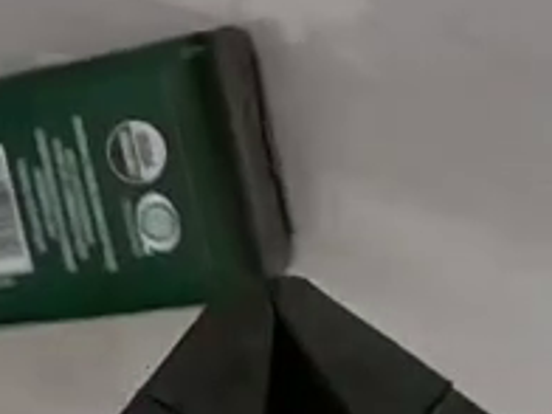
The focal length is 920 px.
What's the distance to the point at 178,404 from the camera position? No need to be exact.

The depth of the point at 178,404 is 0.07 metres.

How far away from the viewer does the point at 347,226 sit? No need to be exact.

Relative to the camera, the point at 347,226 sits at a depth of 0.22 metres.

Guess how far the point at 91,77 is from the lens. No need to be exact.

The depth of the point at 91,77 is 0.19 metres.

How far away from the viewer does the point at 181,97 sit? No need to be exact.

The photo places the point at 181,97 at a depth of 0.19 metres.

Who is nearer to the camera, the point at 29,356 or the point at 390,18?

Comparing the point at 29,356 with the point at 390,18, the nearer to the camera is the point at 390,18.

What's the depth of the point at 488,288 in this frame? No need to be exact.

The distance from the camera to the point at 488,288 is 0.21 metres.

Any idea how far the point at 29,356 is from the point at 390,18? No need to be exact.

A string stretched from the point at 29,356 to the point at 390,18 would measure 0.13 metres.

